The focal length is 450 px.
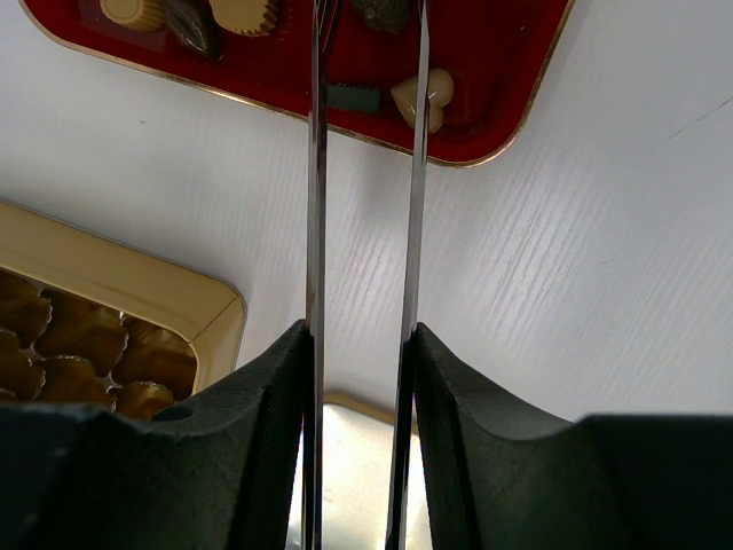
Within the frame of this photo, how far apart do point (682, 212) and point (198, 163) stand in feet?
0.801

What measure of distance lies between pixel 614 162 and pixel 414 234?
0.330ft

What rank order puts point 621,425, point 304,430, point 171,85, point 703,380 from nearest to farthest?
point 621,425
point 304,430
point 171,85
point 703,380

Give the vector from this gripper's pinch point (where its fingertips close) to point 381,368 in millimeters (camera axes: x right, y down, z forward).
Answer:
(11, 38, 119)

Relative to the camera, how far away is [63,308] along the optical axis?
9.45 inches

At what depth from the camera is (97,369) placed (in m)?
0.233

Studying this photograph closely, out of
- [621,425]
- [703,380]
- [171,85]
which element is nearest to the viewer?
[621,425]

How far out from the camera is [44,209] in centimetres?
26.0

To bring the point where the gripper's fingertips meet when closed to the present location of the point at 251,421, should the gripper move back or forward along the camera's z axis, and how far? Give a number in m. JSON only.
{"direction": "back", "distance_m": 0.081}

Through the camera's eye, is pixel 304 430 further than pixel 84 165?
No

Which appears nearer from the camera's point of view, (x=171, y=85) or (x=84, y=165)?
(x=171, y=85)

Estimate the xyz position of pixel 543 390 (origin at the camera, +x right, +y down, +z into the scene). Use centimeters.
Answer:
(10.2, 6.7, 26.0)

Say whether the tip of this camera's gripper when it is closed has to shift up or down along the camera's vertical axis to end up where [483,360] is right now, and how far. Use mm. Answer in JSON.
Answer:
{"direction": "down", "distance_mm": 31}

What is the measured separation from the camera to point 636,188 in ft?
0.698

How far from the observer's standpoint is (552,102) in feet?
0.669

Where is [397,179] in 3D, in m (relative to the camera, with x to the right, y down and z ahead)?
(0.015, -0.048, 0.226)

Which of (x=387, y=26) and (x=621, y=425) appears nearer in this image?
(x=621, y=425)

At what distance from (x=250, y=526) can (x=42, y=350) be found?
8.59 inches

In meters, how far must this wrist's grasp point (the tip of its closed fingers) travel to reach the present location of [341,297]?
0.107

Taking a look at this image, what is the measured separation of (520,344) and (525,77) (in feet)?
0.454

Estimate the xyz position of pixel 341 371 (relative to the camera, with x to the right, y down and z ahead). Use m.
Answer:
(-0.016, 0.059, 0.274)

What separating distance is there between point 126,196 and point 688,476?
27.6 centimetres

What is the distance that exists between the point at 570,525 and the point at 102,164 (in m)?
0.276

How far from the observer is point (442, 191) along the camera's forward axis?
0.226 meters

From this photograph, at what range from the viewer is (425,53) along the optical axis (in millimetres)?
199

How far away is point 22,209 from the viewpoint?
0.851ft

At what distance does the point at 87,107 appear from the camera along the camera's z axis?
0.234 metres
